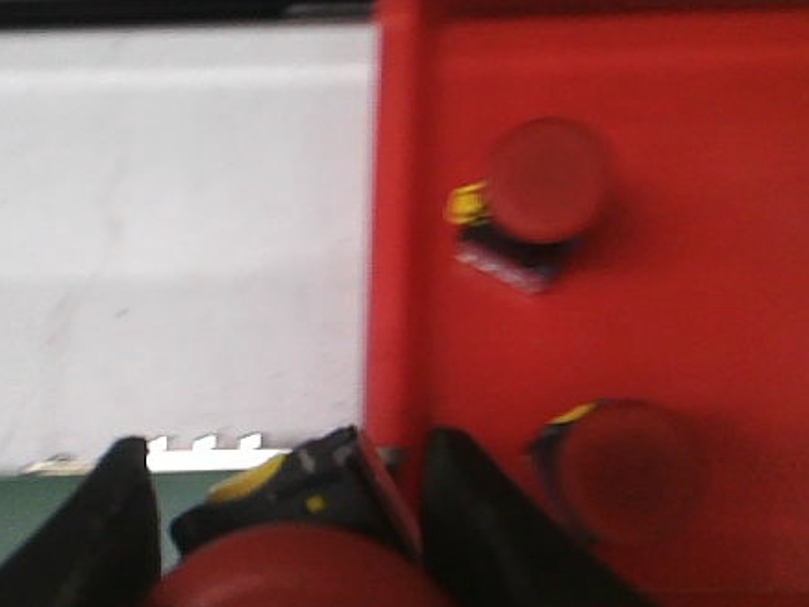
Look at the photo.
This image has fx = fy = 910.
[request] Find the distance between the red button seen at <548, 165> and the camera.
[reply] 26.8 centimeters.
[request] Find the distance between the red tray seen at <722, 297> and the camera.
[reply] 32.6 centimeters.
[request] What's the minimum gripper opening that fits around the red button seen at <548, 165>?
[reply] 3.4 centimeters.
